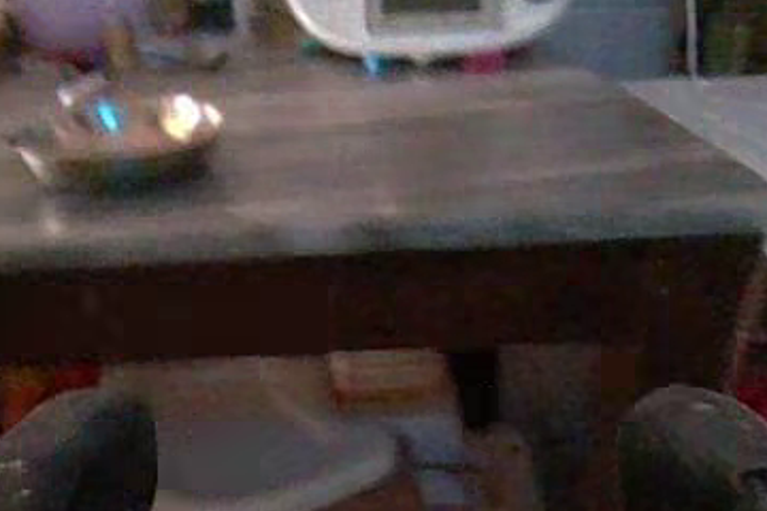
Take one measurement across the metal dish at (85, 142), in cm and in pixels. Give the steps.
Real size ≈ 12.5 cm
Edge pixels: (9, 142), (214, 142)
Size in the image = 214 − 9 = 205 px
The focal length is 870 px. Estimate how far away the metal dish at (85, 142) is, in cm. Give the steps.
Distance from the camera = focal length × real size / size in the image = 870 × 12.5 / 205 = 53.0 cm
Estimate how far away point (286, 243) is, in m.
0.45
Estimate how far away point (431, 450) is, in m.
1.00
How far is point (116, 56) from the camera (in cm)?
85.7
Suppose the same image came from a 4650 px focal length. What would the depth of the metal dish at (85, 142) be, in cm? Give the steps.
Distance from the camera = focal length × real size / size in the image = 4650 × 12.5 / 205 = 283.5 cm
